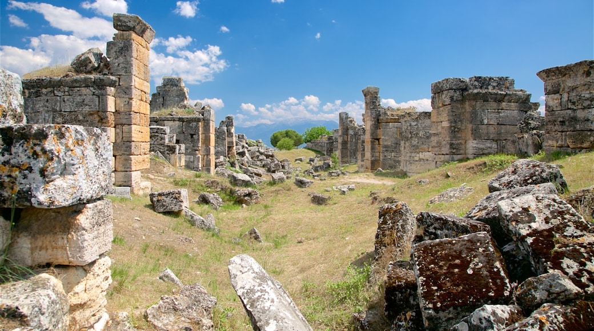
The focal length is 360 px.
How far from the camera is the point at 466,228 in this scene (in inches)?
139

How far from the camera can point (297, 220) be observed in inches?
408

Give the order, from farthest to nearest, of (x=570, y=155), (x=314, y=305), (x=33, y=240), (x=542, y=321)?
(x=570, y=155) → (x=314, y=305) → (x=33, y=240) → (x=542, y=321)

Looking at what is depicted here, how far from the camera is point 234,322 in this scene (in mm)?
4102

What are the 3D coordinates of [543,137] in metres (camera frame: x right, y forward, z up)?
(6.43, 9.27, 0.72)

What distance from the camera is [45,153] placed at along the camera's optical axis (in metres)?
2.60

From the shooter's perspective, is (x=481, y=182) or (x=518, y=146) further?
(x=518, y=146)

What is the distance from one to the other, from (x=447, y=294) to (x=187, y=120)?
16362 millimetres

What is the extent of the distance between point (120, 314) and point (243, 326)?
1.31m

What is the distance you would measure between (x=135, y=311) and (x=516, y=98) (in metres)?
12.5

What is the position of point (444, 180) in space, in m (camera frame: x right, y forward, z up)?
(4.03, 9.70, -0.41)

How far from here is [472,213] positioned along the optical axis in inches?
162

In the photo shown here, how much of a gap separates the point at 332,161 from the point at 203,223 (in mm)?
19828

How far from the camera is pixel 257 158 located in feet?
84.0

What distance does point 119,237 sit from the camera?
6.07m

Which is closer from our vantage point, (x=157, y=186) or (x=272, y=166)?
(x=157, y=186)

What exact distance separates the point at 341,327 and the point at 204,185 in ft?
31.3

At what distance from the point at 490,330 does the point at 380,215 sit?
337 centimetres

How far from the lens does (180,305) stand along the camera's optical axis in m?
3.77

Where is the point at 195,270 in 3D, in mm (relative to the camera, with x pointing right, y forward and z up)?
(-1702, 5938, -1750)

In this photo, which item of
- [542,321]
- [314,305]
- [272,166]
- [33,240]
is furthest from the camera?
[272,166]

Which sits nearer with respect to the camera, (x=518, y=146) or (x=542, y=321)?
(x=542, y=321)

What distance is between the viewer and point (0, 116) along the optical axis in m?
2.89
